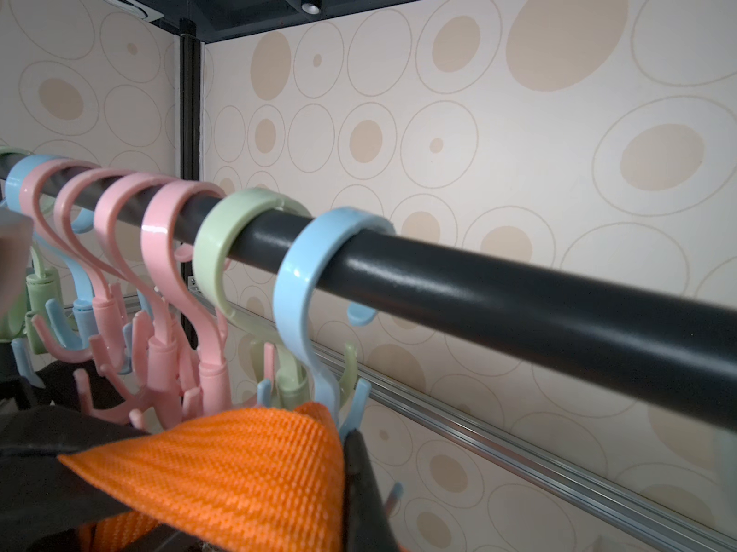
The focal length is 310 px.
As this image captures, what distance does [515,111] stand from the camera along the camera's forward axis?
37.6 centimetres

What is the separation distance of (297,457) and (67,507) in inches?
2.99

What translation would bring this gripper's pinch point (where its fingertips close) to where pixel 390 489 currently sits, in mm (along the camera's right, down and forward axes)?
(44, 306, 464)

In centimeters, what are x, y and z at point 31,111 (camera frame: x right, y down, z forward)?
(-53.0, -24.2, 43.5)

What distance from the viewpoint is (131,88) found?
54.5cm

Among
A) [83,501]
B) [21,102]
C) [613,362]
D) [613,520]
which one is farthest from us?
[21,102]

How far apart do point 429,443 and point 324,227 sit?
51.6cm

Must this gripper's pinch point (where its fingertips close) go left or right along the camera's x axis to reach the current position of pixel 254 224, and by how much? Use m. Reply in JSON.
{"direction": "left", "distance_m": 0.023}

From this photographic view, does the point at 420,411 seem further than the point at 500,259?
Yes

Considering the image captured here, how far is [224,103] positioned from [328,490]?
717 millimetres

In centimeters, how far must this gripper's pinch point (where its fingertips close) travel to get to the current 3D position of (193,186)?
9.4

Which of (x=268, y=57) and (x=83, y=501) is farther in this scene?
(x=268, y=57)

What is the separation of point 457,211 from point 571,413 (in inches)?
10.71

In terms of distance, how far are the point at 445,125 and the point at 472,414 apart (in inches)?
14.85

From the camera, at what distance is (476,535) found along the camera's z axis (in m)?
0.493

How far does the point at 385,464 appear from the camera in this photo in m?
0.557

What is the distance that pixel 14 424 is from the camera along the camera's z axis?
0.312 feet

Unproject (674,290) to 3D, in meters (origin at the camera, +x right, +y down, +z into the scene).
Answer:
(0.306, 0.013, 0.341)

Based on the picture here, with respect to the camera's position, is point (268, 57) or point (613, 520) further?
point (268, 57)

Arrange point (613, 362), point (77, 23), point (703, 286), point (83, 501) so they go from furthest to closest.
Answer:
1. point (77, 23)
2. point (703, 286)
3. point (83, 501)
4. point (613, 362)

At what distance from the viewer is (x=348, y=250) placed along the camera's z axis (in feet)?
0.244

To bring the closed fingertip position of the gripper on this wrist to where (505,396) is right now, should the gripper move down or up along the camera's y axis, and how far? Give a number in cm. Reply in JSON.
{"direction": "down", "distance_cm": 10.1}

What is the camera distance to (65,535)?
90mm

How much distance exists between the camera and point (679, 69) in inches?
12.34

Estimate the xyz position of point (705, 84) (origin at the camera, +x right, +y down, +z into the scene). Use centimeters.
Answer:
(30.3, -16.2, 30.8)

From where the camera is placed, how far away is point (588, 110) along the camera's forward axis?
0.347 m

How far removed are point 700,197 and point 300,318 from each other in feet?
1.380
